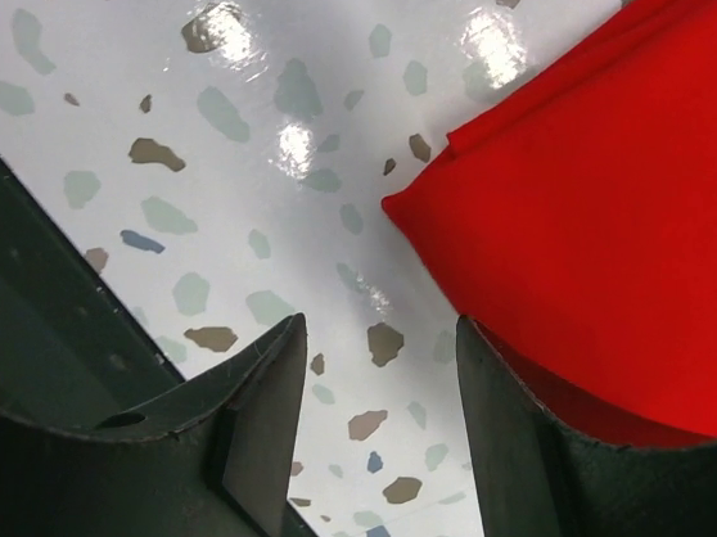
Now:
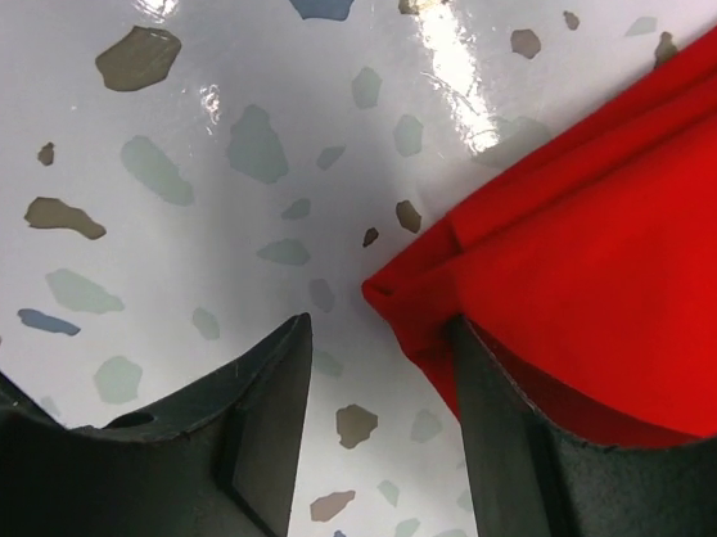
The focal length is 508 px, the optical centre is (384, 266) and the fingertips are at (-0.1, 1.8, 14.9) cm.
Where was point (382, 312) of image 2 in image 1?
[400, 231]
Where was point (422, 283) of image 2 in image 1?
[431, 202]
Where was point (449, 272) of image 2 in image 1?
[452, 193]
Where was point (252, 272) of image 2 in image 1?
[296, 198]
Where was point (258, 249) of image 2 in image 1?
[300, 178]
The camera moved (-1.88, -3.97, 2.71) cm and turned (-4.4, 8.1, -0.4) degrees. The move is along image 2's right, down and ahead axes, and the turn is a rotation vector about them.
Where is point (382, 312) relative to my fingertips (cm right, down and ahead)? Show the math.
Match in image 1: (400, 231)
Lens distortion: small
Corrected for the turn = (400, 231) rotated by (4.4, -8.1, 0.4) degrees = (328, 191)
Parallax in y = 191 - 312 = -121 px
Pixels from centre = 191 - 266 = -75 px
Depth = (focal length * move down - pixels from centre * move ahead) / parallax = (508 * (-3.97) - (-75) * 2.71) / (-121) = (-2016.76 - (-203.25)) / (-121) = -1813.51 / (-121) = 15.0 cm
Right of the camera = (x - centre x) * depth / focal length = (382 - 384) * 15.0 / 508 = -0.1 cm
Down from the camera = (y - centre y) * depth / focal length = (312 - 266) * 15.0 / 508 = 1.4 cm
From the fingertips = (right, down, depth) - fingertips = (-0.1, 1.4, 15.0) - (-0.1, 1.8, 14.9) = (0.0, -0.4, 0.1) cm
Is that point where the fingertips would close? yes
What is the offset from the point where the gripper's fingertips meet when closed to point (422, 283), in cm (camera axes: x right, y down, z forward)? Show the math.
Match in image 1: (431, 202)
Lens distortion: small
Corrected for the turn = (431, 202) rotated by (4.4, -8.1, 0.4) degrees = (360, 162)
Parallax in y = 162 - 283 = -121 px
Pixels from centre = 162 - 266 = -104 px
Depth = (focal length * move down - pixels from centre * move ahead) / parallax = (508 * (-3.97) - (-104) * 2.71) / (-121) = (-2016.76 - (-281.84)) / (-121) = -1734.92 / (-121) = 14.3 cm
Right of the camera = (x - centre x) * depth / focal length = (422 - 384) * 14.3 / 508 = 1.1 cm
Down from the camera = (y - centre y) * depth / focal length = (283 - 266) * 14.3 / 508 = 0.5 cm
From the fingertips = (right, down, depth) - fingertips = (1.1, 0.5, 14.3) - (-0.1, 1.8, 14.9) = (1.2, -1.3, -0.6) cm
Is that point where the fingertips would close? maybe
